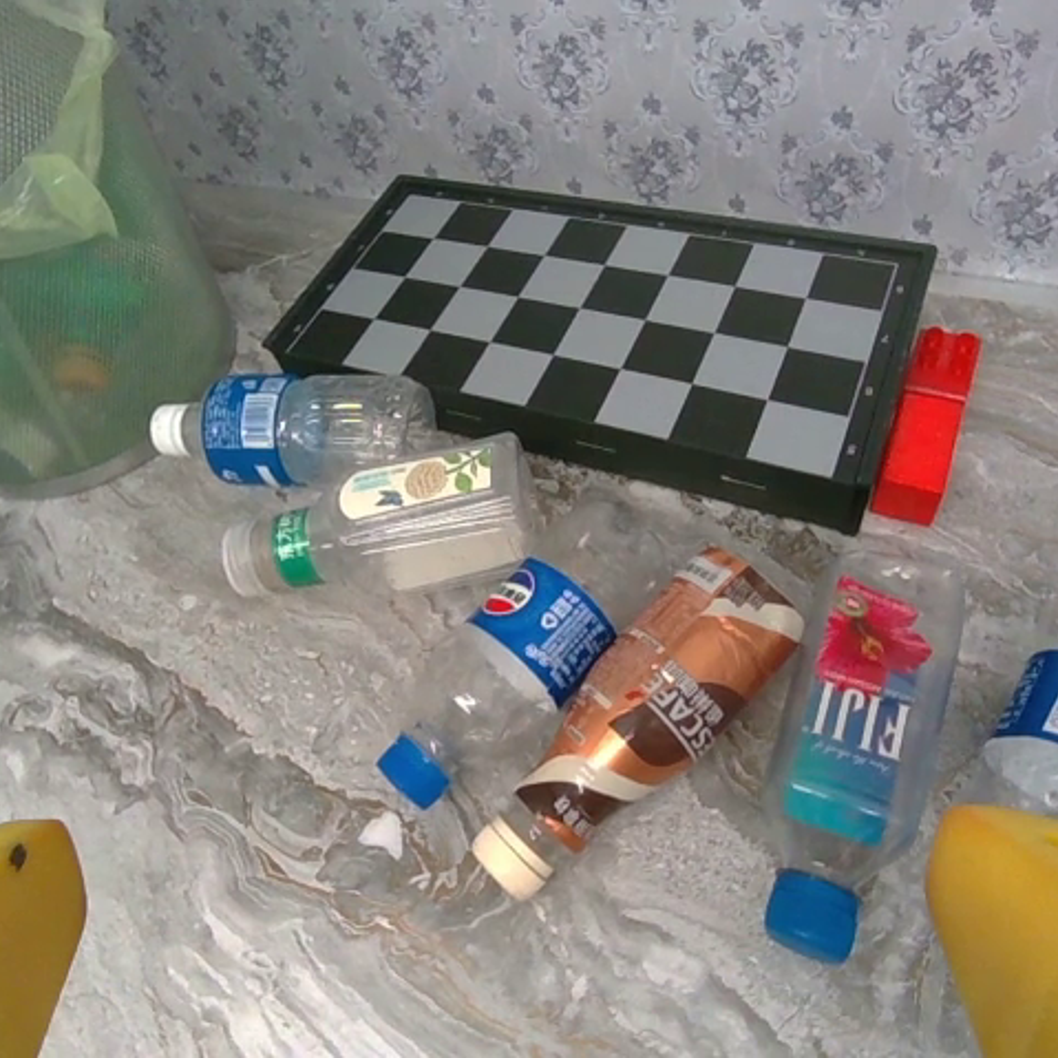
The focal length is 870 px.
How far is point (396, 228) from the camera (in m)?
0.577
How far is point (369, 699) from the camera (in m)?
0.424
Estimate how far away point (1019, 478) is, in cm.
43.5
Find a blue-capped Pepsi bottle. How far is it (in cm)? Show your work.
Location: (484, 699)
Edges: (471, 616), (572, 691)
Span in the image = √((572 − 471)² + (691 − 616)²) = 126 px
True span ≈ 5.4 cm
Distance from the camera = focal length × true span ÷ span in the image = 870 × 5.4 ÷ 126 = 37.3 cm
